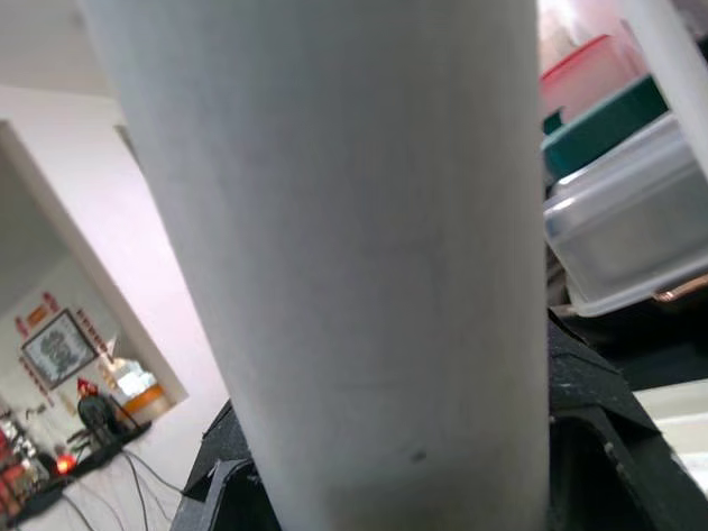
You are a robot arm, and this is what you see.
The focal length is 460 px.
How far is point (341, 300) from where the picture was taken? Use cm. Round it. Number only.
5
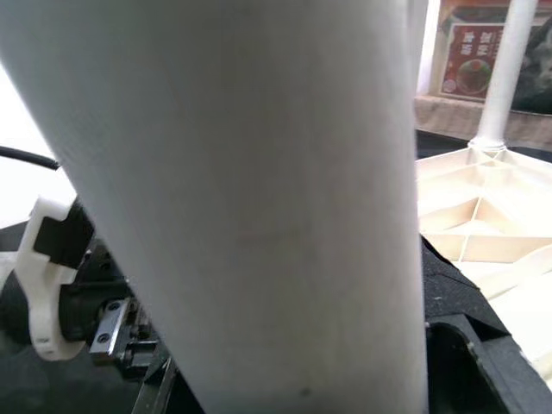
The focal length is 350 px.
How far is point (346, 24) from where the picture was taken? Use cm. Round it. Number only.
4
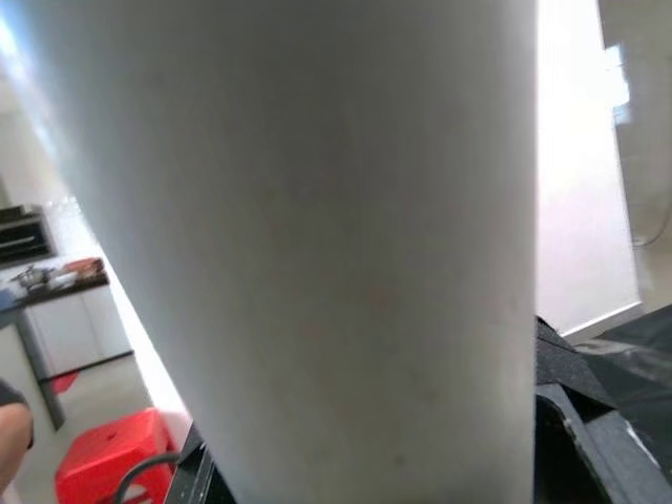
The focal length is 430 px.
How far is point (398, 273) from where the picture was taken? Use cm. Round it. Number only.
5
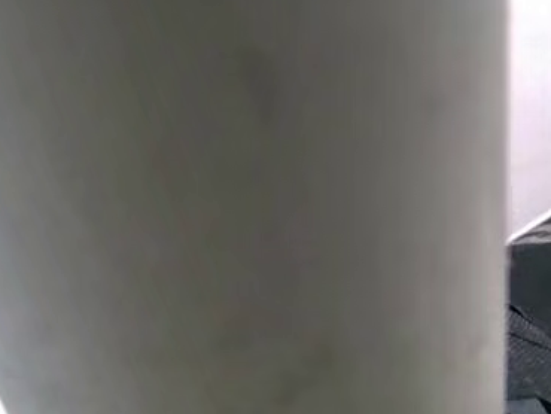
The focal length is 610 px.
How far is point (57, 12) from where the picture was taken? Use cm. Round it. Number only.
4
